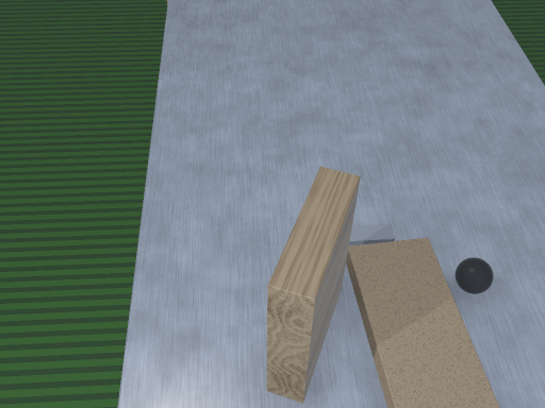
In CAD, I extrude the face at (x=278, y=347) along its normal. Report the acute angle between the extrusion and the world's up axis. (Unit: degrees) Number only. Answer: 90
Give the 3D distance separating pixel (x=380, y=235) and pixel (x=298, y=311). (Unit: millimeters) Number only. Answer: 315
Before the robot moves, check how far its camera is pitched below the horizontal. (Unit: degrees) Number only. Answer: 47
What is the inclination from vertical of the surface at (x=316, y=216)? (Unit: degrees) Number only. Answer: 90
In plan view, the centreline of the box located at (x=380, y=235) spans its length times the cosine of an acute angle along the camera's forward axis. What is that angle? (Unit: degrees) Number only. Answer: 85
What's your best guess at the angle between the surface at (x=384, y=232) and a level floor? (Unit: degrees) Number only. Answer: 0
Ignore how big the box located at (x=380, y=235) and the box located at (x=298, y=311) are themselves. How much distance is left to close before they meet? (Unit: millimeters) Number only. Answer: 74
